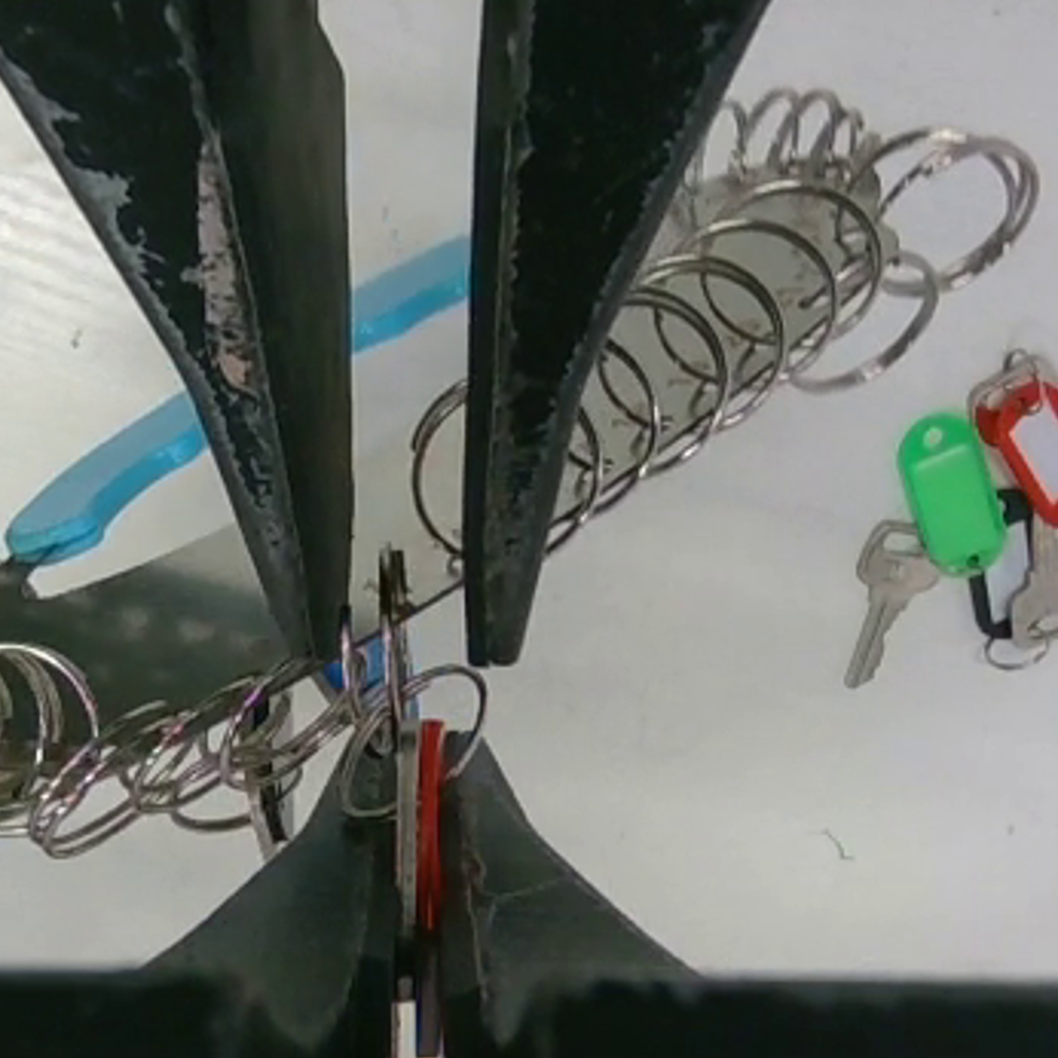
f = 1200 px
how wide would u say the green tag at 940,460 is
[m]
0.023 meters
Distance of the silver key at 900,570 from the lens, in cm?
33.9 centimeters
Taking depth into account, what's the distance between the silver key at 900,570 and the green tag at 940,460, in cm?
3.4 centimeters
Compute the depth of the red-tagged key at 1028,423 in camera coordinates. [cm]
31.8 centimeters
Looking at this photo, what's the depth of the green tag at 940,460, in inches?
12.7 inches
